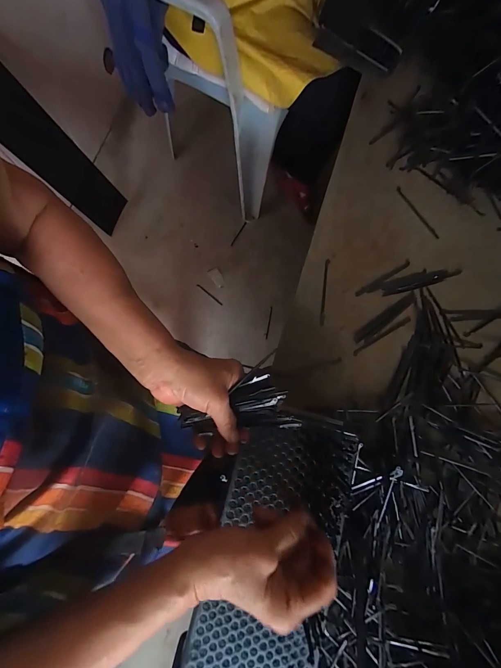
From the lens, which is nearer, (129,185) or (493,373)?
(493,373)

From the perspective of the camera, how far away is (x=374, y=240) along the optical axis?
0.52 m

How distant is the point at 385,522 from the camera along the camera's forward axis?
1.383 ft

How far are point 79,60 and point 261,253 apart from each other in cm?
69.1

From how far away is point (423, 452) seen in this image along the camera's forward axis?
18.05 inches

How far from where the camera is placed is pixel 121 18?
1.821ft

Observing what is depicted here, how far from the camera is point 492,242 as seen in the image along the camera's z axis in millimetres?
537

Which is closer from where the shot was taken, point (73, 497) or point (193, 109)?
point (73, 497)

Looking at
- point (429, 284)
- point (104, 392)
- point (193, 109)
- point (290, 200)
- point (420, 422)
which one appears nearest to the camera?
point (104, 392)

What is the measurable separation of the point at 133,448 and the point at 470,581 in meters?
0.49

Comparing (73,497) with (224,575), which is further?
(73,497)

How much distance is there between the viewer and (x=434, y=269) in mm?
533

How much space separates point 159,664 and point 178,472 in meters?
0.81

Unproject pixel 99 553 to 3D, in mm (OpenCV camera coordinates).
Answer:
(-155, 226, 324)

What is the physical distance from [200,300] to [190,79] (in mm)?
569

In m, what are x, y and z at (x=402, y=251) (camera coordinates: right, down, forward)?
(0.256, -0.140, 0.531)

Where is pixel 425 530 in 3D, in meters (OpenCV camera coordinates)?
(0.244, 0.274, 0.437)

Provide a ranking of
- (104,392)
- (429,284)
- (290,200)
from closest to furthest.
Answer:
(104,392)
(429,284)
(290,200)

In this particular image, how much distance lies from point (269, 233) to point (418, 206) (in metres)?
0.56

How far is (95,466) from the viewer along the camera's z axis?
0.30 m

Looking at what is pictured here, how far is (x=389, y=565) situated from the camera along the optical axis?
1.408 feet

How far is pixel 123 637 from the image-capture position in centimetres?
24.3

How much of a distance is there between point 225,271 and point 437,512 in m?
0.83
